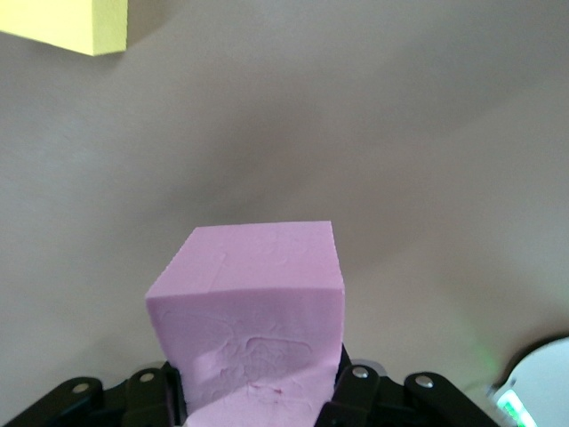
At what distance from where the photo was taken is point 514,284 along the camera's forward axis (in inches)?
15.72

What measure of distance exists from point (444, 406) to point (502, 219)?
1.066 feet

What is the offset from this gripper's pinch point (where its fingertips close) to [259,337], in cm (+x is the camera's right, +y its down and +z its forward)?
(0.2, -2.2, -5.8)

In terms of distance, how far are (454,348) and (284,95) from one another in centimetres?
38.9

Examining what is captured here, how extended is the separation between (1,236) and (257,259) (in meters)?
0.36

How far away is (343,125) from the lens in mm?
307

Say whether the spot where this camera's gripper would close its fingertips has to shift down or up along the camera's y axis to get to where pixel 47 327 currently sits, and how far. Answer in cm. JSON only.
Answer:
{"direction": "down", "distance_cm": 7.5}

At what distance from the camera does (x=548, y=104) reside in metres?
0.30

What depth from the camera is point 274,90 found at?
0.955ft

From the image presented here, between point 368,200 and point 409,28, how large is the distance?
0.15 metres

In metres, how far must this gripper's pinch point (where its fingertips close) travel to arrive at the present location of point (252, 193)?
0.19

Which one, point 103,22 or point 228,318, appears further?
point 103,22

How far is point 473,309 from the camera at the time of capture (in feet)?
1.37

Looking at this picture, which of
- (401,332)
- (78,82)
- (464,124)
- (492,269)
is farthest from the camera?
(401,332)

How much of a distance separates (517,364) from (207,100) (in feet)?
1.67

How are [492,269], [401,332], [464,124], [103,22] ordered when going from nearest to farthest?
[103,22] → [464,124] → [492,269] → [401,332]

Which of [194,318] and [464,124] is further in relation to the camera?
[464,124]

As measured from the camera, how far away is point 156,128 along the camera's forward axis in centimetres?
30.4

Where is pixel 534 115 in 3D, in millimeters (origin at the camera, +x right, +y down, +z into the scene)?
(223, -90, 306)

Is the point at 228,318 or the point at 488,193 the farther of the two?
the point at 488,193

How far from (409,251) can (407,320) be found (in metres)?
0.10

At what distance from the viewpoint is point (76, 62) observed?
0.28 m

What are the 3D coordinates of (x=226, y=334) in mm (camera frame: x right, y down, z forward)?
(-19, 37, 105)

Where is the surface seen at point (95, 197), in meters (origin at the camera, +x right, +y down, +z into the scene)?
(-0.187, -0.017, 0.334)

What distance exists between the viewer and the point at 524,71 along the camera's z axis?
288 mm

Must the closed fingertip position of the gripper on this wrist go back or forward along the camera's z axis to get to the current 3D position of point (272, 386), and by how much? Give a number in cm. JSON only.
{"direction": "back", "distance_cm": 5.0}

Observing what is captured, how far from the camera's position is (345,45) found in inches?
10.86
